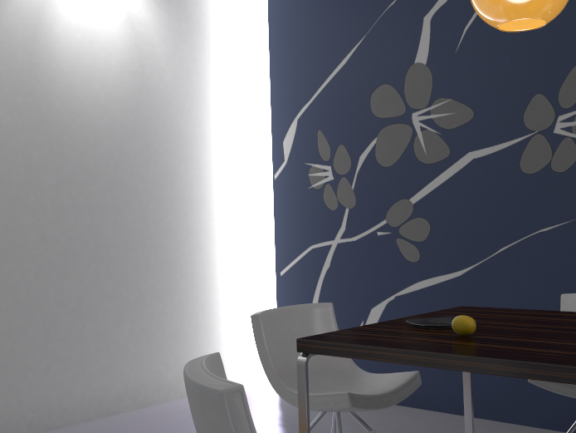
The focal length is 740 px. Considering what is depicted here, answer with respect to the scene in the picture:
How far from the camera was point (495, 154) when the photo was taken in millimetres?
4295

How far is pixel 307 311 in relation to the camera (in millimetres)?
3490

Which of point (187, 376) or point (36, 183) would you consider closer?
point (187, 376)

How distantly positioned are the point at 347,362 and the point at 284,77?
2.65m

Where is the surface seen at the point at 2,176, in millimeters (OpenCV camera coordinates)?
(-1660, -234, 4344)

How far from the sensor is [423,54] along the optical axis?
4.62 meters

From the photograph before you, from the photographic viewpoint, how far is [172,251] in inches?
206

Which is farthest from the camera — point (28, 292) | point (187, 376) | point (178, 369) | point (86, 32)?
point (178, 369)

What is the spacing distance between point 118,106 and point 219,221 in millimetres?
1165

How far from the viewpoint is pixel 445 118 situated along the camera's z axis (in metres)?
4.52

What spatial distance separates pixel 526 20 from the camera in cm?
270

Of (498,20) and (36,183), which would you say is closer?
(498,20)

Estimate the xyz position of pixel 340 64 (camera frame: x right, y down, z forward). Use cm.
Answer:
(37, -106, 509)

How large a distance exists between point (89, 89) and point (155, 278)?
1.34 m

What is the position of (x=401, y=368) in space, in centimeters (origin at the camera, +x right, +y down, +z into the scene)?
(73, 98, 477)

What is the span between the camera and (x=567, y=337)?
7.78 ft

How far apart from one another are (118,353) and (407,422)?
1.91 m

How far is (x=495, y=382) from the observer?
4312 millimetres

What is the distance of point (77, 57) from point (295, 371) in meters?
2.62

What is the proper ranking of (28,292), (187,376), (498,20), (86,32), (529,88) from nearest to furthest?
(187,376) < (498,20) < (529,88) < (28,292) < (86,32)

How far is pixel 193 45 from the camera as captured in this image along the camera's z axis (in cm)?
542

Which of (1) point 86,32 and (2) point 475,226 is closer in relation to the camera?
(2) point 475,226

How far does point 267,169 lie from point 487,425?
2662 millimetres
